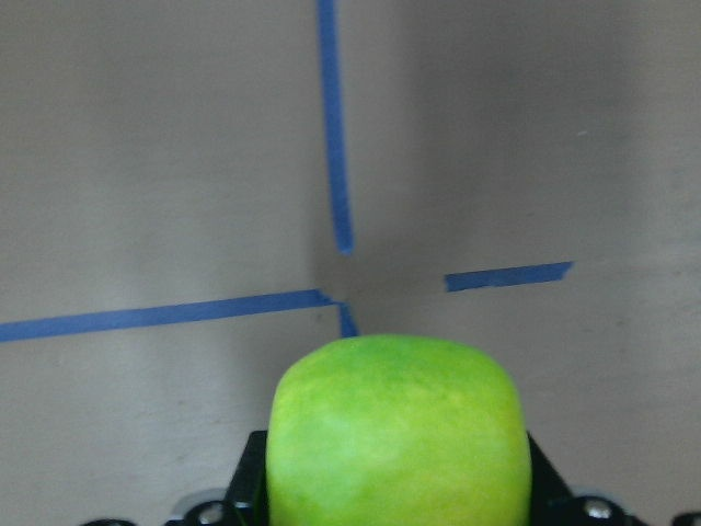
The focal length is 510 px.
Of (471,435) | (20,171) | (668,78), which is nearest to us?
(471,435)

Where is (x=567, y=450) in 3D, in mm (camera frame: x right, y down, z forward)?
(129, 114, 306)

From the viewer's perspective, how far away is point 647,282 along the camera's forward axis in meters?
0.293

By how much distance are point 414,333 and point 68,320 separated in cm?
18.7

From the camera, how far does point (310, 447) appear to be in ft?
0.404

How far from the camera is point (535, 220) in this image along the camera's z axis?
0.282 m

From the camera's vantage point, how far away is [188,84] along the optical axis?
25.5cm

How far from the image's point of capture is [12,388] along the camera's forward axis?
0.893 ft

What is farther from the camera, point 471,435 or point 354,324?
point 354,324

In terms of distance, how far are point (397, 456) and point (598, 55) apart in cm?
24.9

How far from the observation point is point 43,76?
249 millimetres

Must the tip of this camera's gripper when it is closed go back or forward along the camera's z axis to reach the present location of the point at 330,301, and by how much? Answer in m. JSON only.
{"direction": "forward", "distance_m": 0.118}

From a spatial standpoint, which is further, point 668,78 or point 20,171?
point 668,78

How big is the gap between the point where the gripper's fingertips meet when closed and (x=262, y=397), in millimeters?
141

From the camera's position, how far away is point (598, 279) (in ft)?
0.952

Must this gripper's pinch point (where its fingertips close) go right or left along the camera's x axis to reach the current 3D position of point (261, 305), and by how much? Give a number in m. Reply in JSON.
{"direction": "left", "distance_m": 0.063}

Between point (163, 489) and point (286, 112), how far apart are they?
0.726 feet

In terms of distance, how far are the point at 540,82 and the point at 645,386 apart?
0.189 metres

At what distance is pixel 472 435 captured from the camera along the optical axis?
0.120m

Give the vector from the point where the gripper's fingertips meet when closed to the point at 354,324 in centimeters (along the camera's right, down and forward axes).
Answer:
(-1.2, -2.4, 12.2)

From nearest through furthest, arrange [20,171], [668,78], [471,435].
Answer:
[471,435]
[20,171]
[668,78]

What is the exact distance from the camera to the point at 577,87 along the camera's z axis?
0.272 m

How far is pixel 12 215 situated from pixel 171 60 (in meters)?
0.113

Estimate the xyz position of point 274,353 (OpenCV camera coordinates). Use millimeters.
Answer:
(-45, 50, 281)

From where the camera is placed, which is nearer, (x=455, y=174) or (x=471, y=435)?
(x=471, y=435)

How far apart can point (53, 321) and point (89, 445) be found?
2.85 inches

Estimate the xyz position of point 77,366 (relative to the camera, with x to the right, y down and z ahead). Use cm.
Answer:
(-15.0, 5.6, 27.3)
